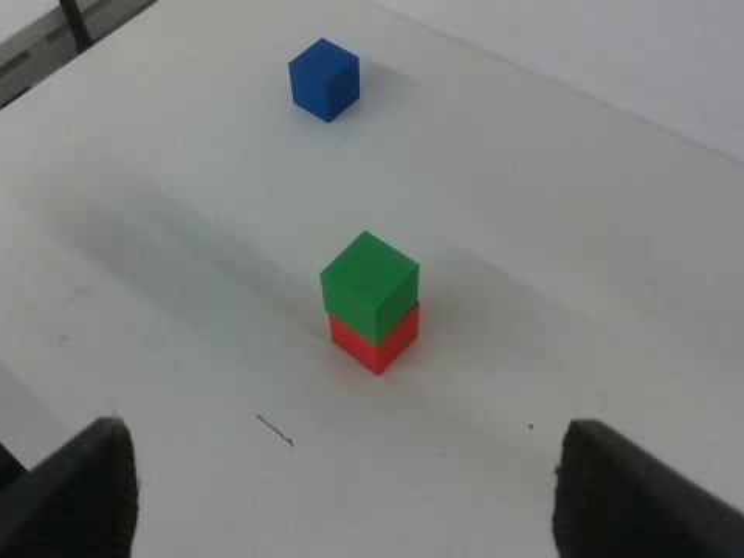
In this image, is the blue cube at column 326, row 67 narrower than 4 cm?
no
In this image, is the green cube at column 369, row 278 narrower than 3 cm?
no
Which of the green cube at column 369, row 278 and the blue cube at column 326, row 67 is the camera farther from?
the blue cube
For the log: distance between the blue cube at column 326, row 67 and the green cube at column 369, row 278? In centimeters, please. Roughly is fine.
29 cm
